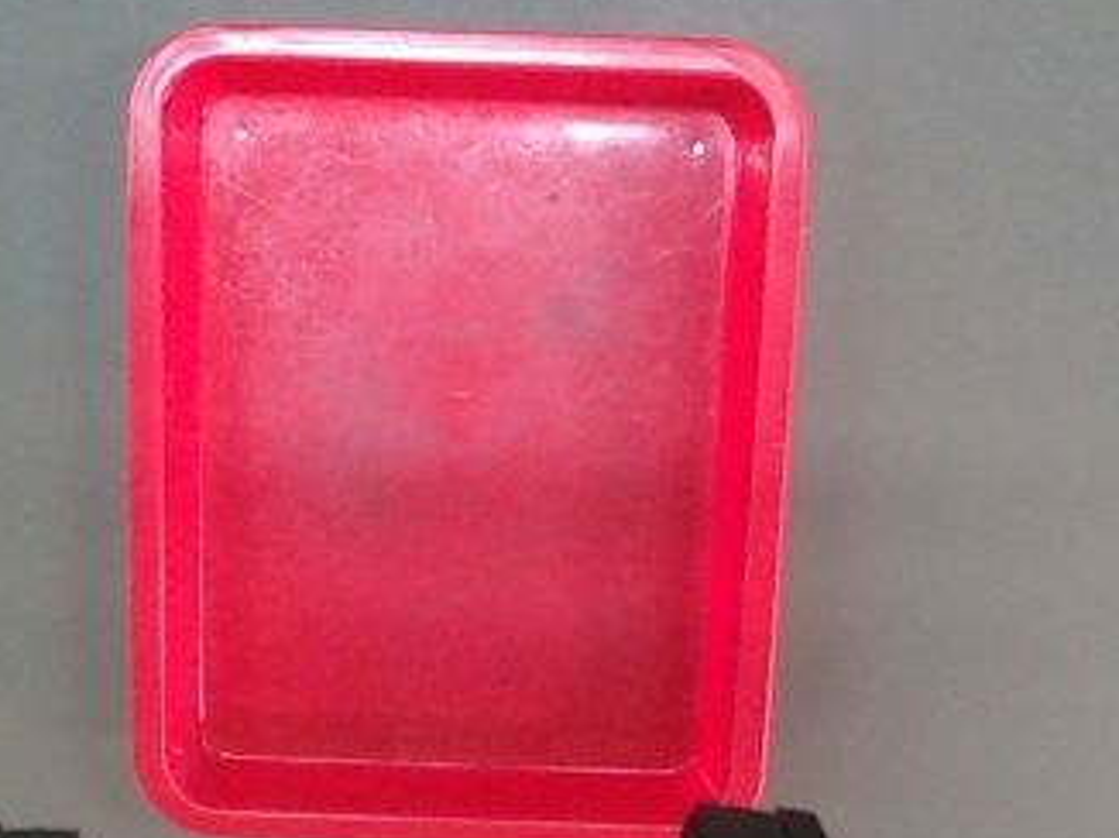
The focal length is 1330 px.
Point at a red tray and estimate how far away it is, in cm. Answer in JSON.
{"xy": [468, 279], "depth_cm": 55.0}
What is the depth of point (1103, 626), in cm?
56.9
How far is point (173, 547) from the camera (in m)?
0.551
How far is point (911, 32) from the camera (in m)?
0.533
